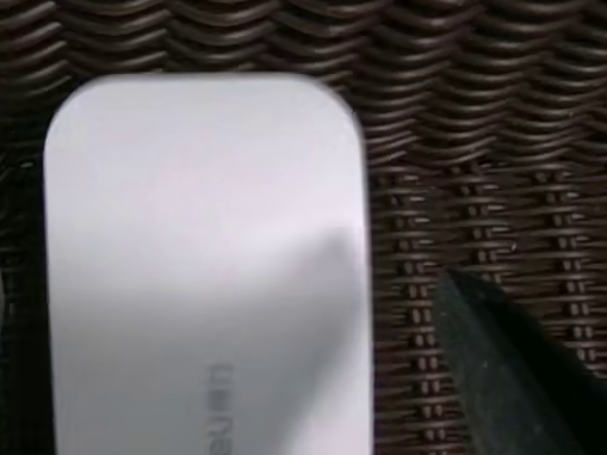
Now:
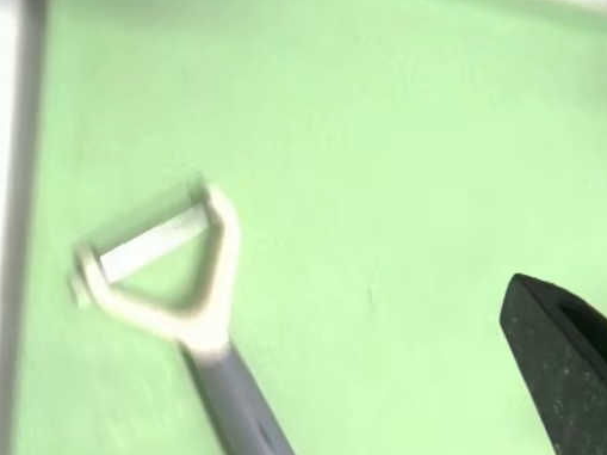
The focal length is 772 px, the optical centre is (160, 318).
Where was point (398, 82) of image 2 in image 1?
out of view
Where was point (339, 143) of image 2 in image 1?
out of view
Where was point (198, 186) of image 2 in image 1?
out of view
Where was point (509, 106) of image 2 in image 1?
out of view
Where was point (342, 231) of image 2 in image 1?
out of view
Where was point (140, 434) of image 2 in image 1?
out of view
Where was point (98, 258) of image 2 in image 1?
out of view
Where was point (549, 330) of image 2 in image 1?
on the gripper
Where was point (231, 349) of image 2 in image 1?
out of view
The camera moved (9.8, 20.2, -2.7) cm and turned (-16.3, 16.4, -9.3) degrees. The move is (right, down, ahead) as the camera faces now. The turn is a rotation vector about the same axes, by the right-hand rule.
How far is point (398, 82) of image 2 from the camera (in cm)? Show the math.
Same point in image 1: out of view, so can't triangulate
Depth ≈ 33.4 cm
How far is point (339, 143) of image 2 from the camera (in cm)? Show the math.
Same point in image 1: out of view, so can't triangulate
Depth ≈ 33.0 cm
